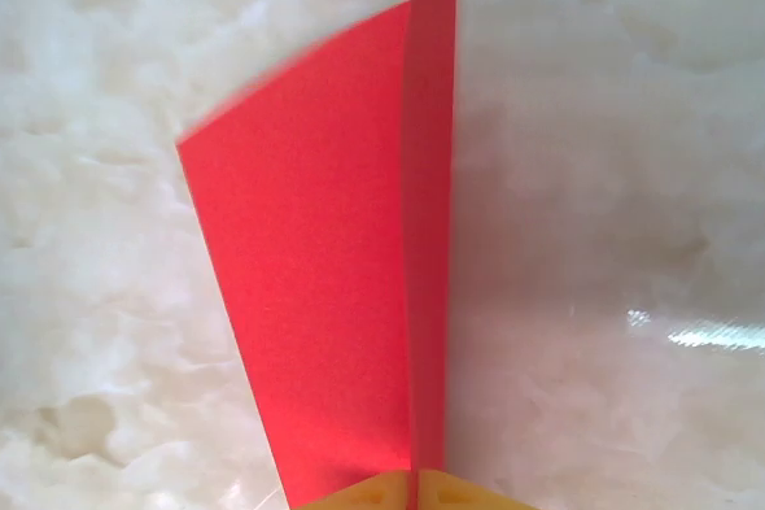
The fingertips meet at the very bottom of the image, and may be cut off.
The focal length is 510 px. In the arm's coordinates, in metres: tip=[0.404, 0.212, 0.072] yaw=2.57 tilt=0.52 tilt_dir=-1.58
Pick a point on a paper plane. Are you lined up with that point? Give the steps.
Paper plane: pixel (320, 284)
Where the gripper would land: (472, 416)
Error right in the picture ≈ -0.048 m
Error up in the picture ≈ 0.039 m
Picture right, in the arm's axes = (cos(yaw), sin(yaw)) = (cos(2.57), sin(2.57)) = (-0.841, 0.541)
Picture up, in the arm's axes = (-sin(yaw), cos(yaw)) = (-0.541, -0.841)
Move = error right · picture right + error up · picture up = -0.048 · (-0.841, 0.541) + 0.039 · (-0.541, -0.841) = (0.019, -0.059) m
Goal = tip + move = (0.404, 0.212) + (0.019, -0.059) = (0.423, 0.153) m
Length of the move = √(0.019² + (-0.059)²) = 0.062 m
Lined up (within 0.02 m)? 0.062 ≥ 0.02, so no
